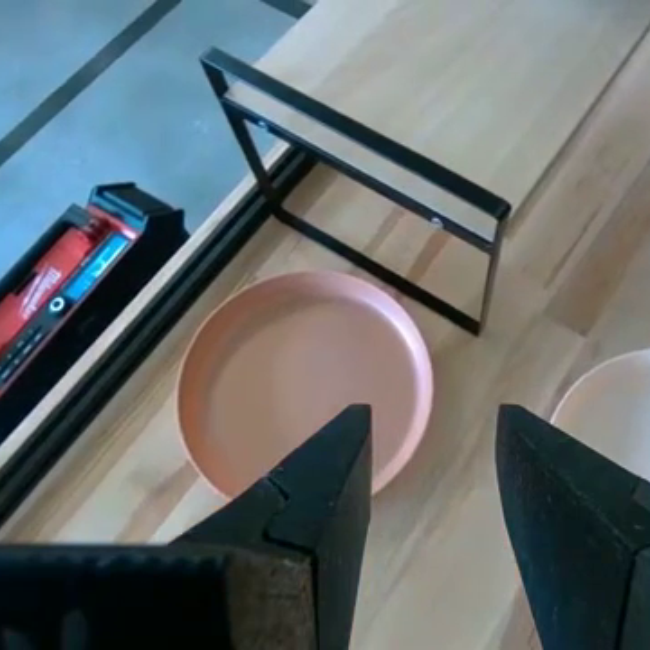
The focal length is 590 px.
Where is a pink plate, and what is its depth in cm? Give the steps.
Position in the image: (306, 349)
Edges: (177, 388), (431, 379)
Apparent size = √((431 - 177)² + (388 - 379)²) = 254 px
Physical size ≈ 18.7 cm
Depth = focal length × physical size / apparent size = 590 × 18.7 / 254 = 43.4 cm
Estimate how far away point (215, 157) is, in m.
1.618
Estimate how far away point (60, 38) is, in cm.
184.6
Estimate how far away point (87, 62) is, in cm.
179.5
